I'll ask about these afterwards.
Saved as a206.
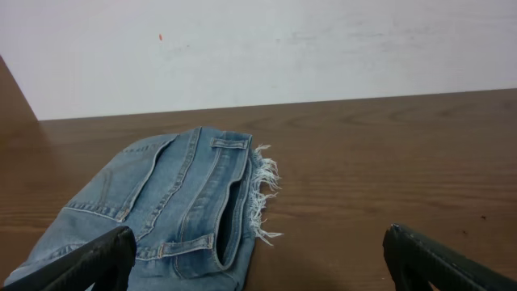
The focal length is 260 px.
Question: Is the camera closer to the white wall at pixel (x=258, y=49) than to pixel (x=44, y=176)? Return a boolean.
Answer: false

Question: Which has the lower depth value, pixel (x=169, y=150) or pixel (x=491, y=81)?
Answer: pixel (x=169, y=150)

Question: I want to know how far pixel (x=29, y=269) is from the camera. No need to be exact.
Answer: around 25 centimetres

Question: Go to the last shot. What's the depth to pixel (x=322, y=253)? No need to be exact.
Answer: around 27 centimetres

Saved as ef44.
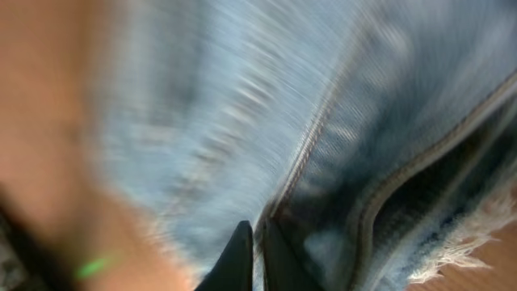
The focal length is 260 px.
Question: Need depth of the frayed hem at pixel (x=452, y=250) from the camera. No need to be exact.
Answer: around 14 centimetres

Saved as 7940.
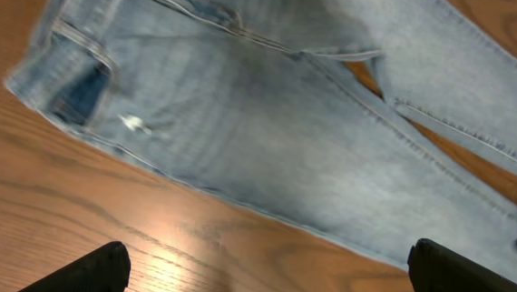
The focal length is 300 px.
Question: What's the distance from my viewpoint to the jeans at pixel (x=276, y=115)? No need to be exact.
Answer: around 40 centimetres

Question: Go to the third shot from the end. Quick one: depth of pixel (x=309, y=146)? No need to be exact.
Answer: around 45 centimetres

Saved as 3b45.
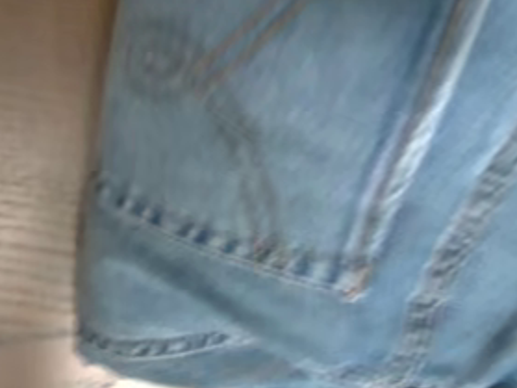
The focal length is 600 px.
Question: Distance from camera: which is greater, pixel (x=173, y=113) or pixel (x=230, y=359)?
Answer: pixel (x=230, y=359)

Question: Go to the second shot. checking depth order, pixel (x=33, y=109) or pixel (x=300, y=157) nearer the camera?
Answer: pixel (x=300, y=157)

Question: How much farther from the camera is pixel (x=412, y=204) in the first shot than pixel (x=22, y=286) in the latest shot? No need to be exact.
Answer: 6 centimetres

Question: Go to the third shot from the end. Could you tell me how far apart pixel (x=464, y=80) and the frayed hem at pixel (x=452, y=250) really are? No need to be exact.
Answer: around 9 centimetres

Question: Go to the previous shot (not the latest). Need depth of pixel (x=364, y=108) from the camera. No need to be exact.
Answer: around 42 centimetres

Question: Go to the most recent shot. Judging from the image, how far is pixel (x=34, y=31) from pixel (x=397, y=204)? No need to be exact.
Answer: around 17 centimetres

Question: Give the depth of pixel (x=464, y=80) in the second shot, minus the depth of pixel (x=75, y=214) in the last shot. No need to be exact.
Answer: -13 centimetres

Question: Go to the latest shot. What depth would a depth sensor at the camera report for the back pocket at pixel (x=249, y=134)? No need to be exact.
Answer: around 25 centimetres

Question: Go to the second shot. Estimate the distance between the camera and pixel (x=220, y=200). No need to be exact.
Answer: around 20 centimetres

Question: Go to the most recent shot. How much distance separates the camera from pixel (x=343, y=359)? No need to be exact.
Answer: around 30 centimetres

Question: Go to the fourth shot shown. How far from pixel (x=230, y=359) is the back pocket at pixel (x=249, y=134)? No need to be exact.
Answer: around 11 centimetres

